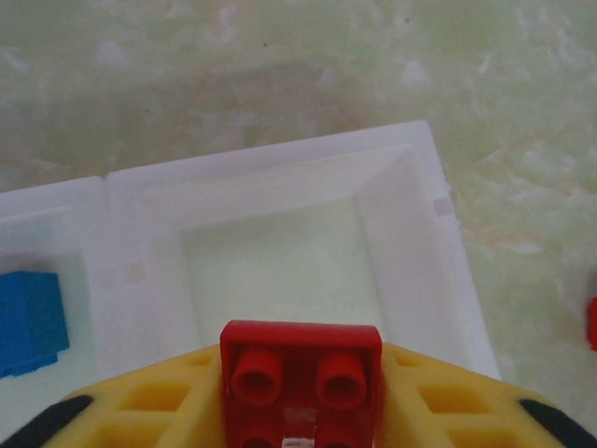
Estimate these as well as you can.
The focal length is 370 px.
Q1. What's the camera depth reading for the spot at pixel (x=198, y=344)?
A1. The depth is 182 mm.

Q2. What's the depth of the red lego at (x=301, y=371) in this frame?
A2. Its depth is about 73 mm.

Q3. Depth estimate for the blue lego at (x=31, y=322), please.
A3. I'd estimate 155 mm.

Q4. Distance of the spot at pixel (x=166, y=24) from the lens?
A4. 218 mm, roughly.

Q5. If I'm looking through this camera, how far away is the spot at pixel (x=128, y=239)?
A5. It's roughly 121 mm from the lens.

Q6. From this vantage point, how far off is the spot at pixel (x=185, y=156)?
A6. Depth: 207 mm.

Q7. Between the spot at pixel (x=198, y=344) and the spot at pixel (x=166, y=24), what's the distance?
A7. Roughly 186 mm.

